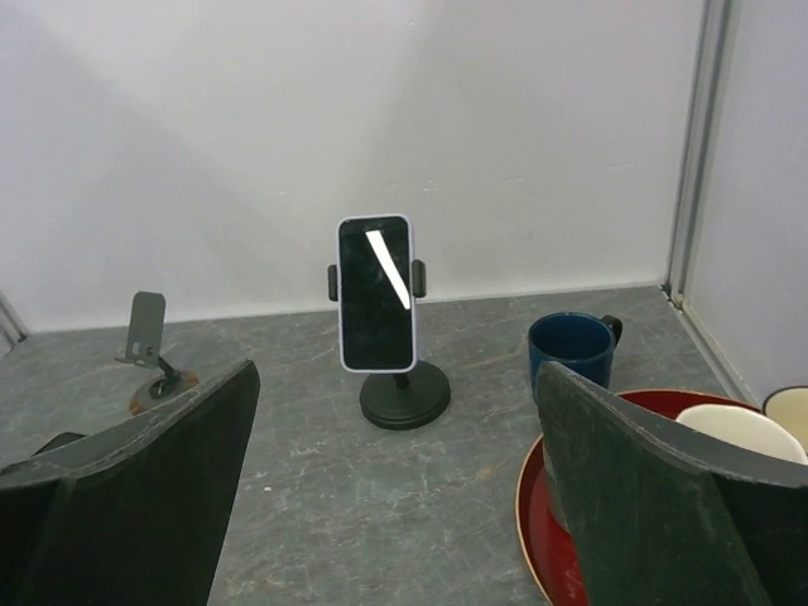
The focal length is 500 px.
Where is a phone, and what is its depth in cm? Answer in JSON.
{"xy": [374, 245], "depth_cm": 46.5}
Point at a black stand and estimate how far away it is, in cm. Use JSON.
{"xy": [405, 403], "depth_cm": 58.0}
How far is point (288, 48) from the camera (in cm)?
65.1
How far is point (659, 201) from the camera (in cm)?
70.6
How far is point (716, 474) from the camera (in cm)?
6.7
